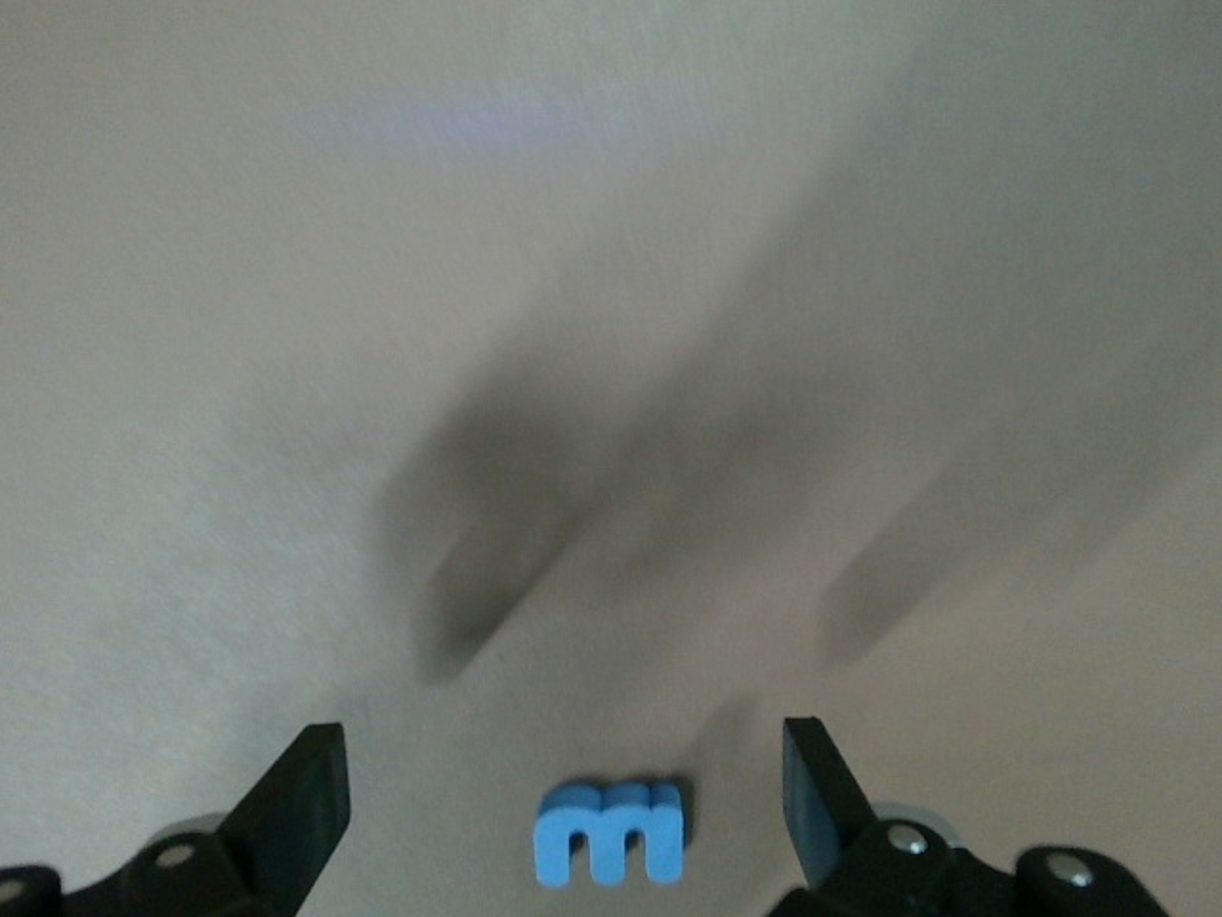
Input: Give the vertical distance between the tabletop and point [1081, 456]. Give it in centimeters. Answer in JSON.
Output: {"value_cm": 0.0}
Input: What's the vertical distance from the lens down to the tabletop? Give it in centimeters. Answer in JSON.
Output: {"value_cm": 15.5}
